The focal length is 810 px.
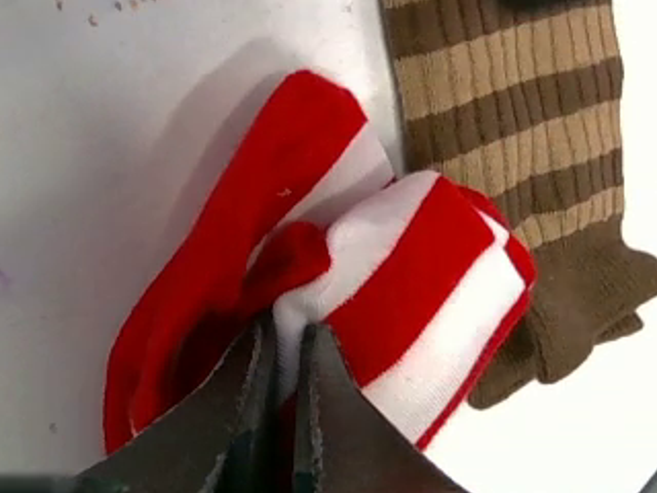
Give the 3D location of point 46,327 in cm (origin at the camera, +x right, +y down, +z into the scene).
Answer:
(-5.0, 1.4, 14.2)

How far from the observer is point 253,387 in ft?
0.35

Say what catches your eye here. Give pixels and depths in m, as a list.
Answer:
- brown-and-tan sock [489,54]: 0.187 m
- red-and-white sock [391,286]: 0.149 m

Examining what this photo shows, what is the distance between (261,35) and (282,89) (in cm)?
1.3

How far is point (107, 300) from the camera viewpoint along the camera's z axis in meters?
0.15

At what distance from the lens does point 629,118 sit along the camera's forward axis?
0.784 feet

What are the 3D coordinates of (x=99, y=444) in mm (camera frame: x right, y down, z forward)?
(-43, 37, 151)

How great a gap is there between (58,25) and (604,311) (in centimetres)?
15.5

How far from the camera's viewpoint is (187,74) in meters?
0.15

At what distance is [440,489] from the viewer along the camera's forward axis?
0.07 m

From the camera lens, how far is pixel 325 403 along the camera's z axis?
0.10m

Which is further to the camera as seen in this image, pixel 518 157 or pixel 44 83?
pixel 518 157

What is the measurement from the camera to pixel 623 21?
0.23 metres

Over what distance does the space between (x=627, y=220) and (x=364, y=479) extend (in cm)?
19.3

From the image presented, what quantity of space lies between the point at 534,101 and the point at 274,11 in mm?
74

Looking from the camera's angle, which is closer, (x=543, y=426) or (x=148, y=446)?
(x=148, y=446)

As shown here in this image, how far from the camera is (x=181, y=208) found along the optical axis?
0.15m

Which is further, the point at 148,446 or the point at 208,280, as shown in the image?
the point at 208,280
